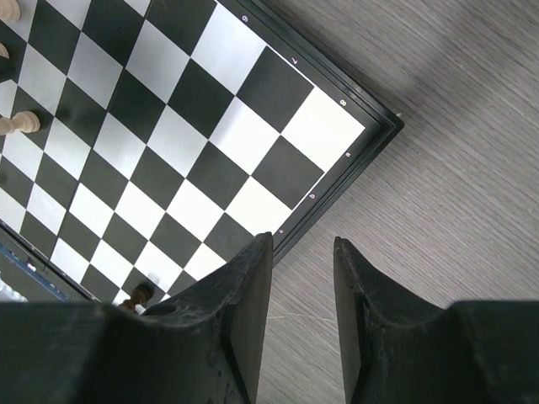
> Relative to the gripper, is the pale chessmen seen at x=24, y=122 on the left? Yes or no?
Yes.
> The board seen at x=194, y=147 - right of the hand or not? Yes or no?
No.
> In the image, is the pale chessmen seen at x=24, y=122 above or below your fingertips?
Above.
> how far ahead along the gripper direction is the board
Around 9.8 cm.
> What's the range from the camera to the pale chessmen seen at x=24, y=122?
Around 26.5 cm.
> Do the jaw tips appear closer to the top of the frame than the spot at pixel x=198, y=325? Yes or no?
Yes.
